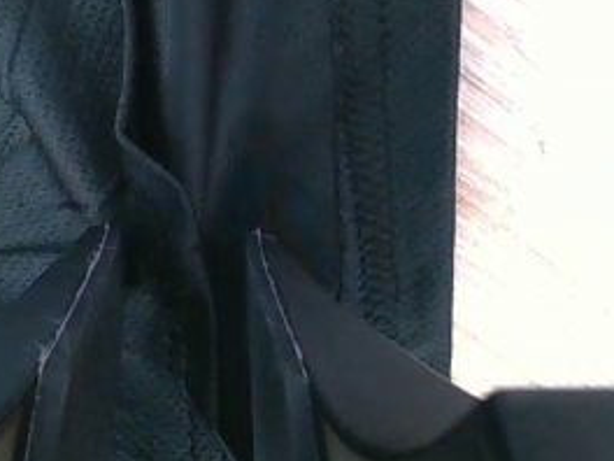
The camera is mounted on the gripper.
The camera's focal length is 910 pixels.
Is the spot at (x=108, y=101) nearer the camera than the spot at (x=461, y=296), or is it the reverse?
spot at (x=108, y=101)
depth from camera for the spot at (x=245, y=29)
In millimetres, please. Leave out the unit.
125
How far does the camera sit from the spot at (x=124, y=257) in millimetres? Leave out the unit.
144
If I'm looking through this camera, how far away is the spot at (x=382, y=220) in millimetres? Leave out the unit.
139
Say the depth of the spot at (x=345, y=68). In millimetres, please. Leave out the unit.
128
